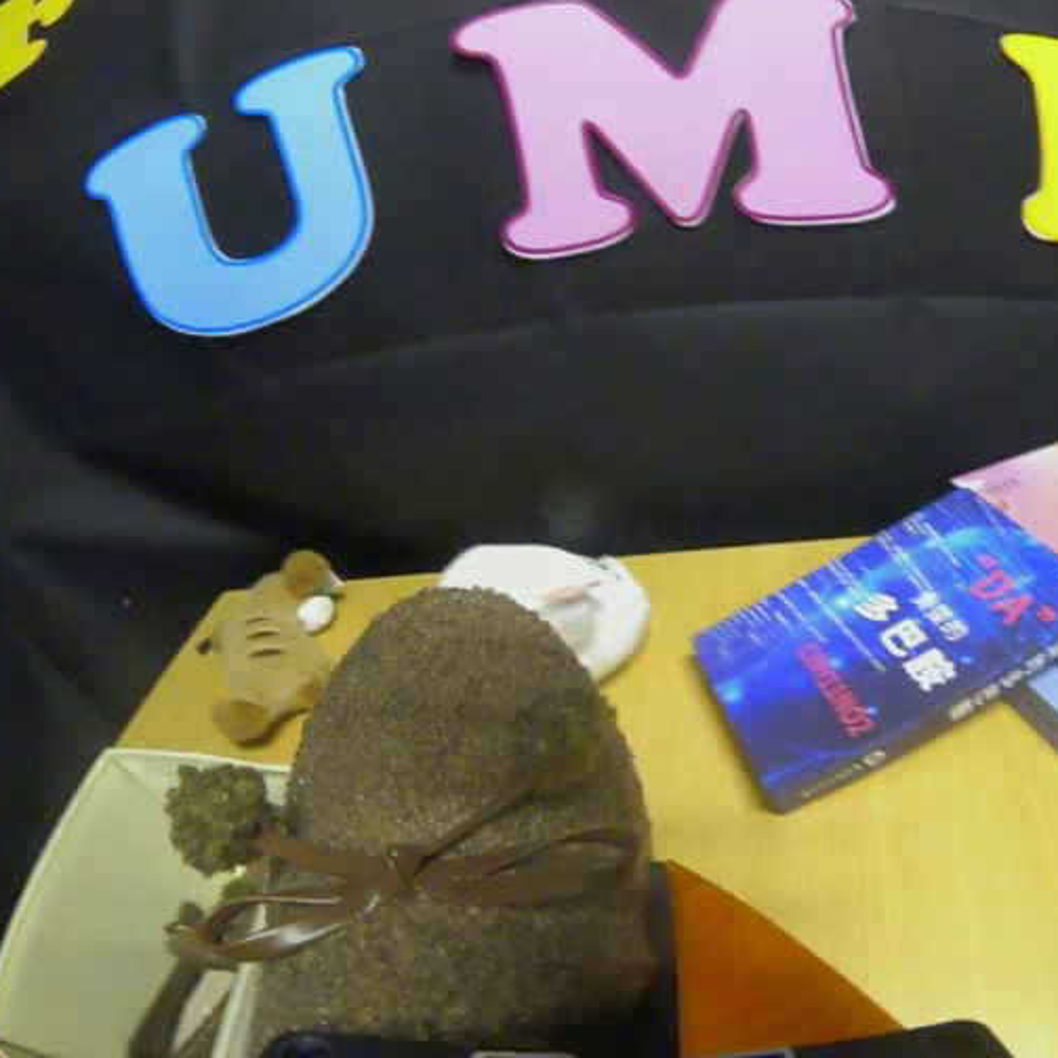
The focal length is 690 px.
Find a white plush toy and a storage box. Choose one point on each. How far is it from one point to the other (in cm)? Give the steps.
White plush toy: pixel (575, 587), depth: about 47.7 cm
Storage box: pixel (116, 899), depth: about 30.7 cm
Difference in the image plane: about 37.1 cm
Depth difference = 47.7 - 30.7 = 17.0 cm
Straight-line distance = sqrt(difference in the image plane^2 + depth difference^2) = sqrt(37.1^2 + 17.0^2) = 40.8 cm
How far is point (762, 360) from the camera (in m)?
0.630
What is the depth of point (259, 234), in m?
0.509
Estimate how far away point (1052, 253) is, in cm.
53.2
